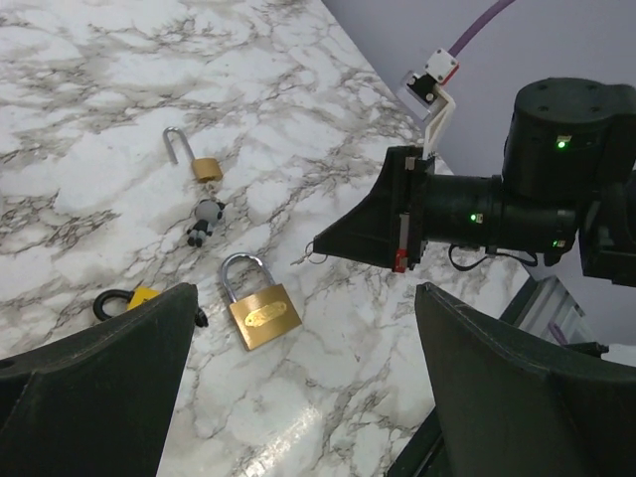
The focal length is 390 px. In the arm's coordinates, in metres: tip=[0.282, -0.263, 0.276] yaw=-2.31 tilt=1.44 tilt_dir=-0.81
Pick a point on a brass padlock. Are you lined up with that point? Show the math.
Brass padlock: pixel (265, 313)
Where the gripper would land if lowered straight down: (175, 399)
Gap right in the image ≈ 0.072 m
Gap up in the image ≈ 0.087 m
Image right, in the arm's axes = (cos(yaw), sin(yaw)) = (cos(-2.31), sin(-2.31)) = (-0.674, -0.739)
Image up, in the arm's axes = (-sin(yaw), cos(yaw)) = (0.739, -0.674)
Move = gap right · image right + gap up · image up = 0.072 · (-0.674, -0.739) + 0.087 · (0.739, -0.674) = (0.016, -0.112) m
Target = tip + move = (0.282, -0.263) + (0.016, -0.112) = (0.298, -0.375) m
Length of the move = √(0.016² + (-0.112)²) = 0.113 m
Lined up (within 0.02 m)? 0.113 ≥ 0.02, so no
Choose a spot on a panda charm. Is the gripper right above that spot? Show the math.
Panda charm: pixel (209, 211)
Where the gripper would land if lowered straight down: (175, 399)
Gap right in the image ≈ -0.005 m (measured parallel to the ground, though from here the point appears right of the landing spot)
Gap up in the image ≈ 0.185 m
Image right, in the arm's axes = (cos(yaw), sin(yaw)) = (cos(-2.31), sin(-2.31)) = (-0.674, -0.739)
Image up, in the arm's axes = (-sin(yaw), cos(yaw)) = (0.739, -0.674)
Move = gap right · image right + gap up · image up = -0.005 · (-0.674, -0.739) + 0.185 · (0.739, -0.674) = (0.140, -0.121) m
Target = tip + move = (0.282, -0.263) + (0.140, -0.121) = (0.422, -0.384) m
Length of the move = √(0.140² + (-0.121)²) = 0.185 m
Lined up (within 0.02 m)? 0.185 ≥ 0.02, so no
